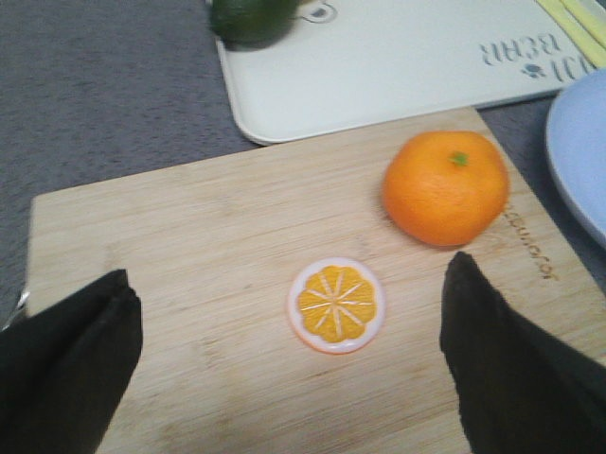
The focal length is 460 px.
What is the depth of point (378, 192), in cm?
32.4
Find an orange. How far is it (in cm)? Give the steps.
Position in the image: (445, 191)
Opposite edges: (411, 233), (483, 137)
Span in the image = sqrt((483 - 411)^2 + (233 - 137)^2) = 120 px
Real span ≈ 7.4 cm
Distance = focal length * real span / span in the image = 460 * 7.4 / 120 = 28.4 cm
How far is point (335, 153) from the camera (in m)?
0.343
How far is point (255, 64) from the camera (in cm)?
41.8
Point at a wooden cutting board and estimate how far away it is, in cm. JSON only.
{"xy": [213, 236], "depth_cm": 29.9}
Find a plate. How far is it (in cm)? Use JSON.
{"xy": [578, 113], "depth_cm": 36.7}
